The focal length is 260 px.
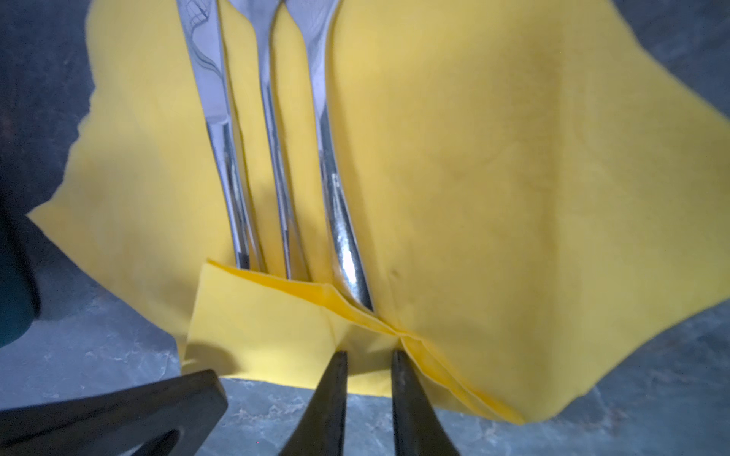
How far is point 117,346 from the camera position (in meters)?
0.162

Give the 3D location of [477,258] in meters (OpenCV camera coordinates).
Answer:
(0.033, 0.011, 0.077)

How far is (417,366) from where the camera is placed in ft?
0.288

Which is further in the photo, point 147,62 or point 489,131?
point 147,62

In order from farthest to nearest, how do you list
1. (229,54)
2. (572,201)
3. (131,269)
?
(131,269) → (229,54) → (572,201)

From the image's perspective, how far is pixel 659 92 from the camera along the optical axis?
5.7 cm

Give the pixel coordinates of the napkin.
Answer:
(268, 315)

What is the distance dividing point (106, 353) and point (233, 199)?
0.539 ft

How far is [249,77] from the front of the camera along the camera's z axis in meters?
0.086

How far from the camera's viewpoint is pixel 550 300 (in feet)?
0.238

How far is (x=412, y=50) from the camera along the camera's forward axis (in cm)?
6.9

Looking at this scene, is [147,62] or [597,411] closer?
[597,411]

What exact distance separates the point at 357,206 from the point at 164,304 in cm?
11.6

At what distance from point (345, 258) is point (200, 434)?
0.083 metres

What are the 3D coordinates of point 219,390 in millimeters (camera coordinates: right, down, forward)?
(-57, 61, 98)

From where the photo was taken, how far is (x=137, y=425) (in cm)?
8.0

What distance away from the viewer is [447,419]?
0.097 metres

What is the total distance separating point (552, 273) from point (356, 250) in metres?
0.057
